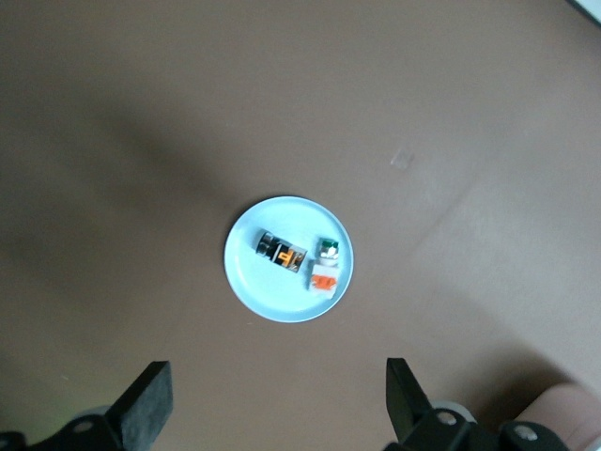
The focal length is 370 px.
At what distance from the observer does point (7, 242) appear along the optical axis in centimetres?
56.5

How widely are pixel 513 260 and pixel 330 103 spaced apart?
33.9cm

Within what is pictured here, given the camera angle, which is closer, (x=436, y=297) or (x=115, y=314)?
(x=436, y=297)

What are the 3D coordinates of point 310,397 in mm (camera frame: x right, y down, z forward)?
(10, 263, 567)

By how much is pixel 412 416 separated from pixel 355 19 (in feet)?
1.63

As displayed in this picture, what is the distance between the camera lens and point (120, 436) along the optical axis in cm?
10.9

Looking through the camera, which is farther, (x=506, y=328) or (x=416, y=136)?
(x=506, y=328)

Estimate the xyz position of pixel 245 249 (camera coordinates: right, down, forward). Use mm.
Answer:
(-85, 29, 533)

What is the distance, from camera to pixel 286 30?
0.49 metres

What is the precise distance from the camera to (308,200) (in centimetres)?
50.6

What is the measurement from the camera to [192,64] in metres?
0.50

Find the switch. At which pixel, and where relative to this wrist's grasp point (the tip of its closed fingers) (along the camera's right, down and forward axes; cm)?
(281, 253), offset (-2.0, -3.0, 33.6)

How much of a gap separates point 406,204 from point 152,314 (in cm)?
41.8

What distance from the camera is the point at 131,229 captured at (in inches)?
21.49

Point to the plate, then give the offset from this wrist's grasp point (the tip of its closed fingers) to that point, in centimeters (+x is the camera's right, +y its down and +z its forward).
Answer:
[271,297], offset (-3.7, 3.9, 37.9)

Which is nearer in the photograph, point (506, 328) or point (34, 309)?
point (506, 328)

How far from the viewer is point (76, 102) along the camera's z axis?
0.52 metres

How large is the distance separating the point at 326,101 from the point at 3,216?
523 mm

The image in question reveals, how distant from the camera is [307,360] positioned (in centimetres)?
55.8
